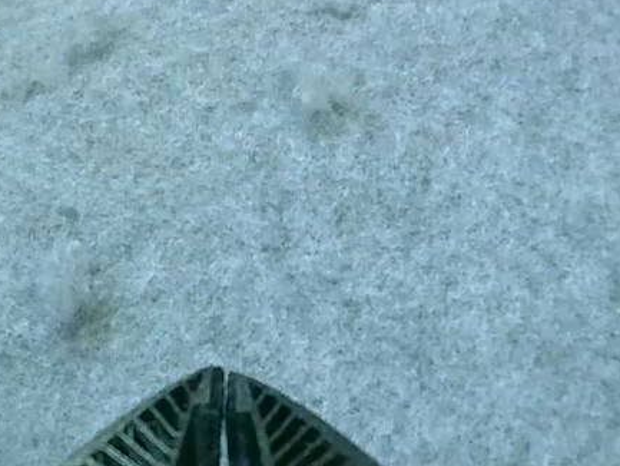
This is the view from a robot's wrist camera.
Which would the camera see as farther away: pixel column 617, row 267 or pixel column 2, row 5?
pixel column 2, row 5
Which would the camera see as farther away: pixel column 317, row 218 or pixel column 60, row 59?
pixel column 60, row 59
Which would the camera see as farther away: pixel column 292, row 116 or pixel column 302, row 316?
pixel column 292, row 116
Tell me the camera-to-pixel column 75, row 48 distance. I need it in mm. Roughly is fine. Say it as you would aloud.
two hundred thirty millimetres
